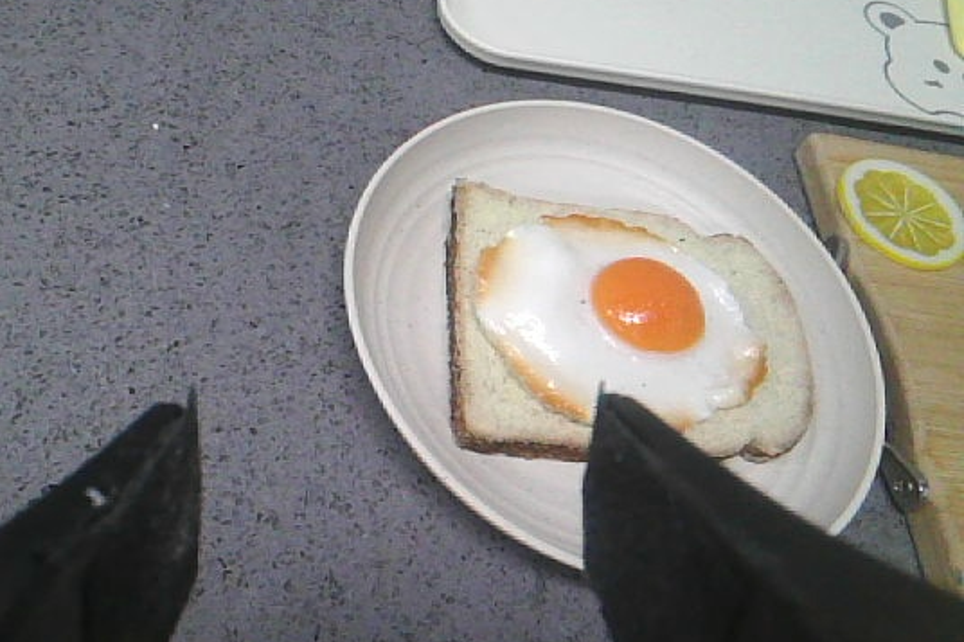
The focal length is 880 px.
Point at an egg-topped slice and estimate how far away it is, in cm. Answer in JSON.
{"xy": [590, 303], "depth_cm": 31.2}
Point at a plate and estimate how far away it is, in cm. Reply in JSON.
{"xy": [554, 150], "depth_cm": 37.6}
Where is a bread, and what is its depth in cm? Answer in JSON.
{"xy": [499, 416], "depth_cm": 28.8}
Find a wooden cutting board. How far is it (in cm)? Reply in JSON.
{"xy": [914, 308], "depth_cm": 37.2}
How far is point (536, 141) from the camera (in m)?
0.373
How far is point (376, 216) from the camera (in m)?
0.325
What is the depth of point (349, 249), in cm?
30.4
